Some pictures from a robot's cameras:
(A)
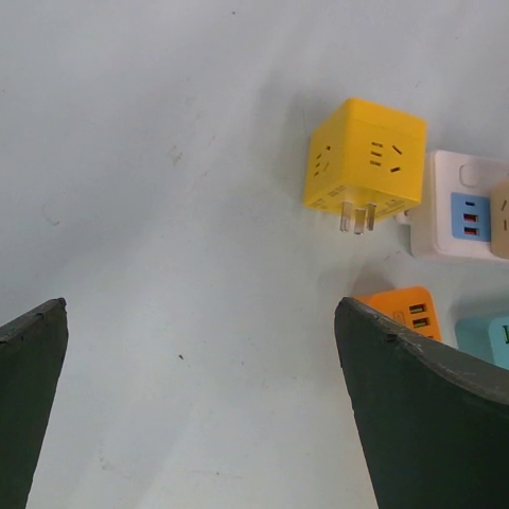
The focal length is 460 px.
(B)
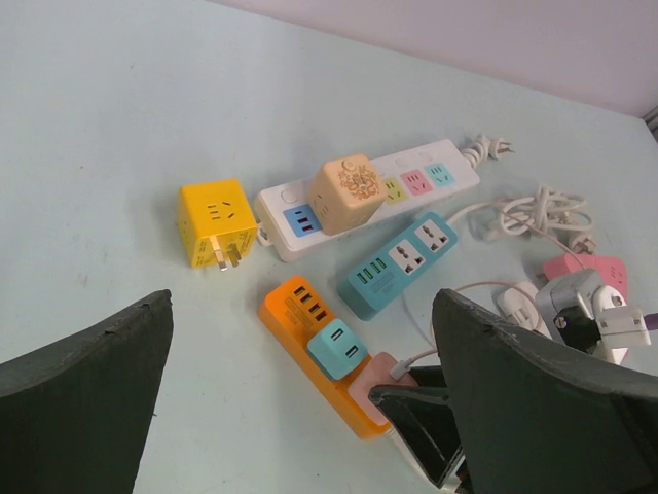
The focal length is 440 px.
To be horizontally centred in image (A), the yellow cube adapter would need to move left.
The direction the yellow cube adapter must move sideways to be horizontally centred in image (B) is right.
